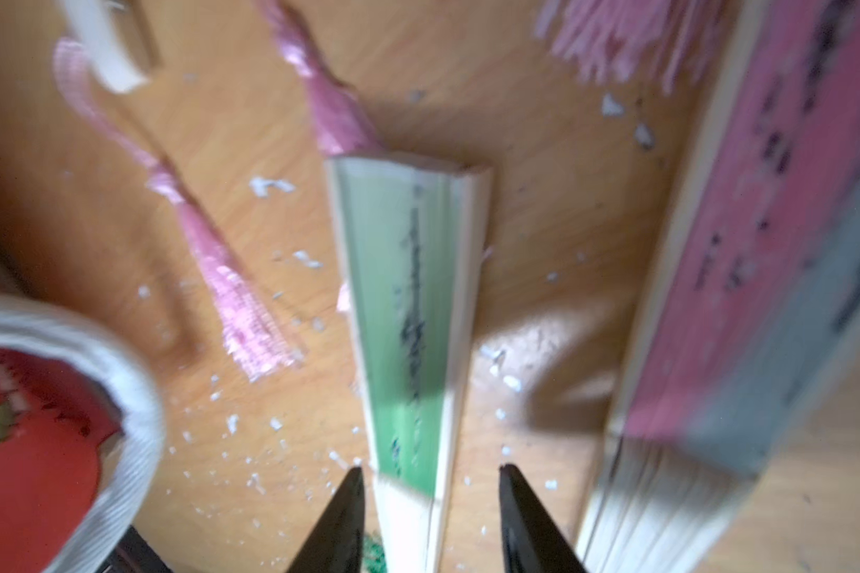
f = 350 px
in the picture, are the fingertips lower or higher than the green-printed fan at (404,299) Lower
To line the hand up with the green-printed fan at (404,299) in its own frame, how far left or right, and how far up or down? Left by 0.2 in and up by 1.7 in
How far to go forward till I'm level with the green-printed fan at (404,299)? 0.7 in
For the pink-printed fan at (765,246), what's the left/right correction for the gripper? Right by 2.3 in
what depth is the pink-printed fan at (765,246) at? 2.4 in
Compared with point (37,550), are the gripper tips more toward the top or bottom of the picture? Top
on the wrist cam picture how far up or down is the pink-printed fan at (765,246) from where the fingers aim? Up by 2.6 in
